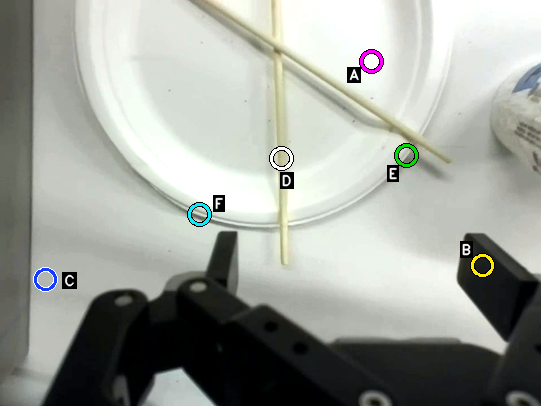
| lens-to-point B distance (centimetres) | 14.4 |
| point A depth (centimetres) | 26.3 |
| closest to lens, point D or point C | point D |
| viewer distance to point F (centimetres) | 30.1 |
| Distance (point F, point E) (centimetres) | 14.9 |
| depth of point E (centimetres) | 27.0 |
